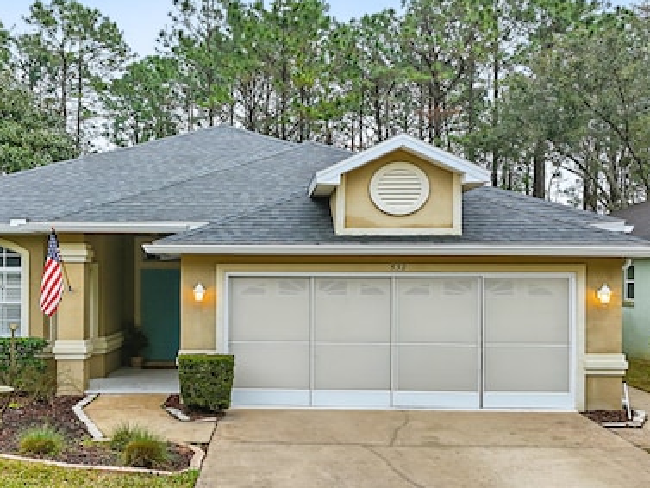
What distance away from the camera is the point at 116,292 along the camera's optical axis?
1223 centimetres

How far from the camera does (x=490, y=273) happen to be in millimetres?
9643

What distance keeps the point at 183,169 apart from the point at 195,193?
8.25ft

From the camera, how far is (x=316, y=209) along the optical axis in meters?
10.4

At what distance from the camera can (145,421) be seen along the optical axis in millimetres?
8138

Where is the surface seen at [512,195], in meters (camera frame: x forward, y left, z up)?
(12.23, -3.56, 0.91)

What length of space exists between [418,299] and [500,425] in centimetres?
217

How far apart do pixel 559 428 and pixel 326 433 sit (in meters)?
3.23

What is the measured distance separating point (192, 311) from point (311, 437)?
2841mm

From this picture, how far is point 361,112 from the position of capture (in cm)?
2805

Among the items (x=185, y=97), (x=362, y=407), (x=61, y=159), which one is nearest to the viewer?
(x=362, y=407)

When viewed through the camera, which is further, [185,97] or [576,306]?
[185,97]

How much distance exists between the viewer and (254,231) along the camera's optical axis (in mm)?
9409

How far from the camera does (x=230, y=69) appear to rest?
2493cm

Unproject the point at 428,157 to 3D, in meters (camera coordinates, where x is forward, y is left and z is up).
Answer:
(9.68, -1.56, 1.32)

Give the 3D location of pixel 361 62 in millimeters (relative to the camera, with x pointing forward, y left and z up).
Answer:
(27006, -1458, 7807)

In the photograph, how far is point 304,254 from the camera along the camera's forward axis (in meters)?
9.26

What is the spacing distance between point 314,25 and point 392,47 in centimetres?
411

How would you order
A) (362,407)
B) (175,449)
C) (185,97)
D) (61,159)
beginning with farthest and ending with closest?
(185,97) → (61,159) → (362,407) → (175,449)

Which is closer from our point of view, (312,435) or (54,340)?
(312,435)

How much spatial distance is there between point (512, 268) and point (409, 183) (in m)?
2.04

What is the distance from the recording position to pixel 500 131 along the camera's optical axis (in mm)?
24882

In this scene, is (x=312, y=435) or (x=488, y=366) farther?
(x=488, y=366)
